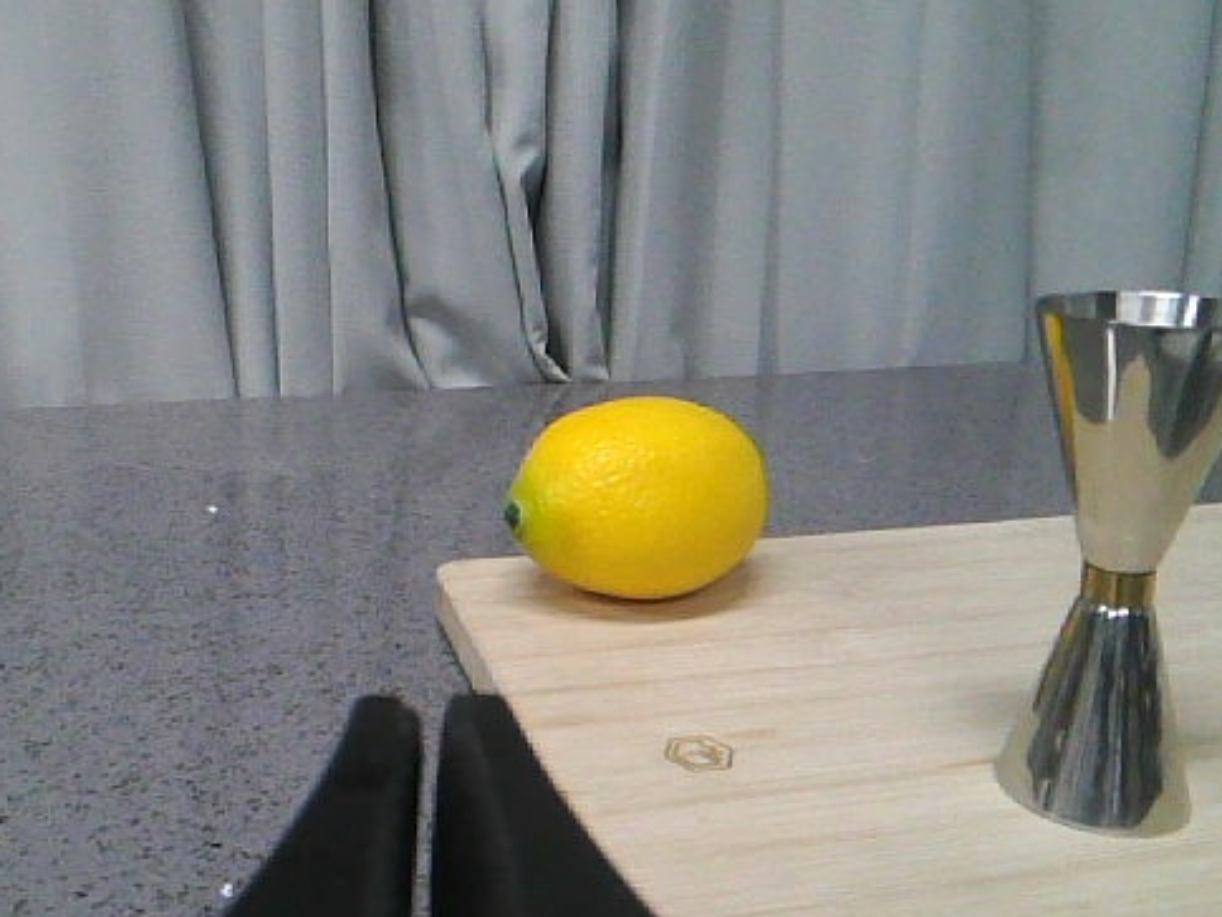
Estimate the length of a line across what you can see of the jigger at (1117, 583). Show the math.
Physical size ≈ 12.4 cm
Edge pixels: (1096, 831), (1142, 292)
Size in pixels = √((1142 − 1096)² + (831 − 292)²) = 541 px
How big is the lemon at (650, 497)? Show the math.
Physical size ≈ 8.3 cm
Edge pixels: (508, 497), (768, 497)
Size in pixels = 768 − 508 = 260 px
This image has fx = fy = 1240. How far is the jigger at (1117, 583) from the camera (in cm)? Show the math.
Distance = focal length × physical size / size in pixels = 1240 × 12.4 / 541 = 28.4 cm
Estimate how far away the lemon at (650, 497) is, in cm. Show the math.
Distance = focal length × physical size / size in pixels = 1240 × 8.3 / 260 = 39.6 cm
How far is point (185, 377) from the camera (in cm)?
74.1
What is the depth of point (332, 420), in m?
0.693
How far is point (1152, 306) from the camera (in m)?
0.289
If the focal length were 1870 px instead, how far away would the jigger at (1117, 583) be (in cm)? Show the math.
Distance = focal length × physical size / size in pixels = 1870 × 12.4 / 541 = 42.9 cm
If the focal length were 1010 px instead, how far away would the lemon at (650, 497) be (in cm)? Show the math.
Distance = focal length × physical size / size in pixels = 1010 × 8.3 / 260 = 32.2 cm
